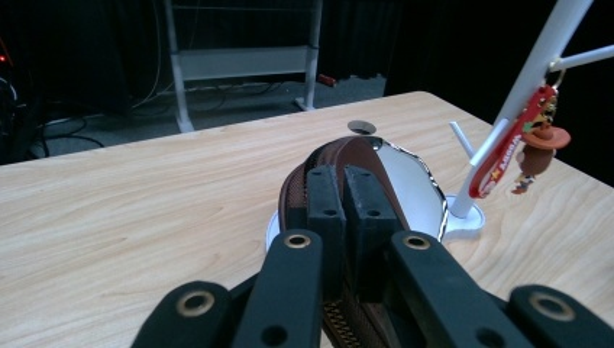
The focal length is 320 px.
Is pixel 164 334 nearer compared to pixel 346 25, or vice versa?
pixel 164 334

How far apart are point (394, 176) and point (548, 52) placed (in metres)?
0.155

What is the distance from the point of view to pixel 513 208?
406 millimetres

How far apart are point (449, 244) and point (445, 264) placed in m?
0.313

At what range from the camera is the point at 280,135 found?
19.44 inches

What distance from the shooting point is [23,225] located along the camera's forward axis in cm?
30.9

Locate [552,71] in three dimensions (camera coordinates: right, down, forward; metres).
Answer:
(0.199, -0.083, 0.253)

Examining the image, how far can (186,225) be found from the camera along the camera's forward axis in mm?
330

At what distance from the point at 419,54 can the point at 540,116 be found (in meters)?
1.157

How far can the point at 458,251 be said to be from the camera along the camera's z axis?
337 mm

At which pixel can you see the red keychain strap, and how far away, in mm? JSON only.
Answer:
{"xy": [501, 150], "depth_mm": 282}

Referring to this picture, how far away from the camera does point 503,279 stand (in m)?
0.315

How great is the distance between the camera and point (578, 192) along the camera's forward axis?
447mm

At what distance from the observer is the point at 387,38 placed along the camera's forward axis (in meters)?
2.669

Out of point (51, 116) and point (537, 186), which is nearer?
point (537, 186)

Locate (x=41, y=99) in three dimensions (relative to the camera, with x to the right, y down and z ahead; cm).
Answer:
(-135.3, -38.2, 158.6)

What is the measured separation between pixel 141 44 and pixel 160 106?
384mm

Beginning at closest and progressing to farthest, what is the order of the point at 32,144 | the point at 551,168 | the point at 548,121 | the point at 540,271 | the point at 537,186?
the point at 548,121 < the point at 540,271 < the point at 537,186 < the point at 551,168 < the point at 32,144
